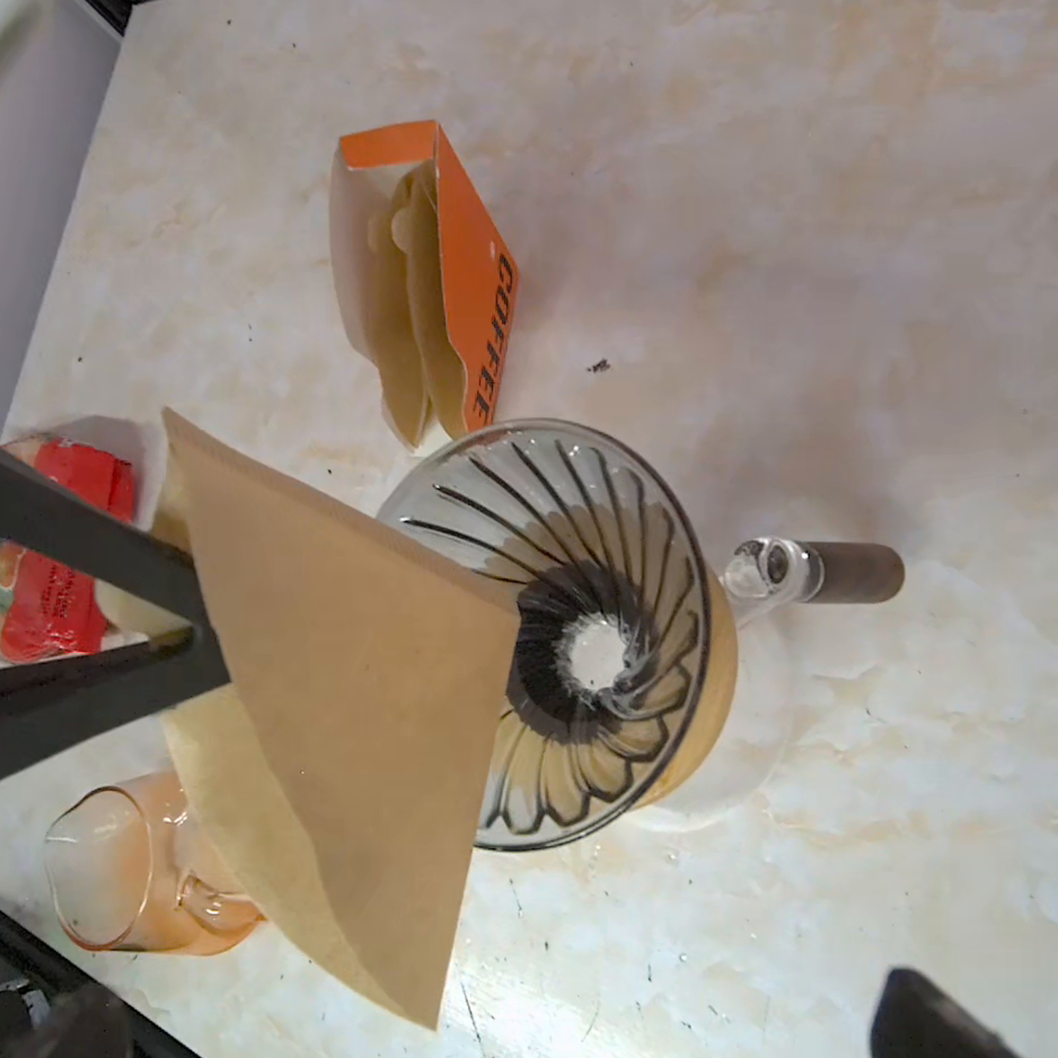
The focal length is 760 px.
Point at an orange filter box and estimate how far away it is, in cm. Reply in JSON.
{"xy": [425, 273], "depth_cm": 36.7}
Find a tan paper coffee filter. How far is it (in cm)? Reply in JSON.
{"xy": [335, 752], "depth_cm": 16.2}
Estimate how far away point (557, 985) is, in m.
0.360
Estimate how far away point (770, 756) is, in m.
0.337
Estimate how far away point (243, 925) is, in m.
0.420
